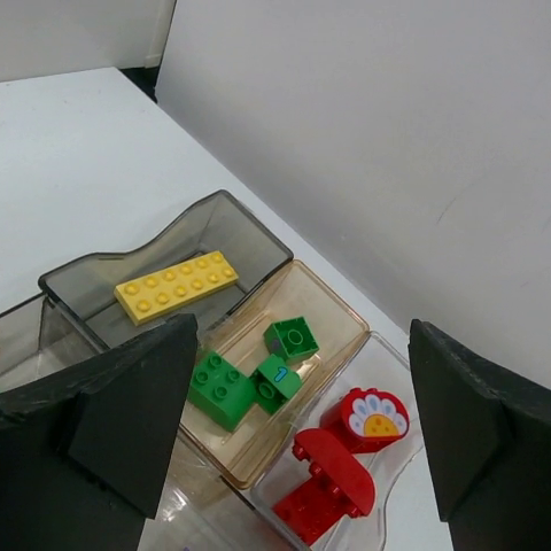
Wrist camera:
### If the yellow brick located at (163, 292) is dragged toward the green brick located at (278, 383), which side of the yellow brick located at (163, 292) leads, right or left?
right

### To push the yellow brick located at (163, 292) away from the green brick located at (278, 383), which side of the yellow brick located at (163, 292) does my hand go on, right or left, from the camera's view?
right

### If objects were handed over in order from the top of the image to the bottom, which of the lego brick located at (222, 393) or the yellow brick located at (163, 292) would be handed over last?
the lego brick

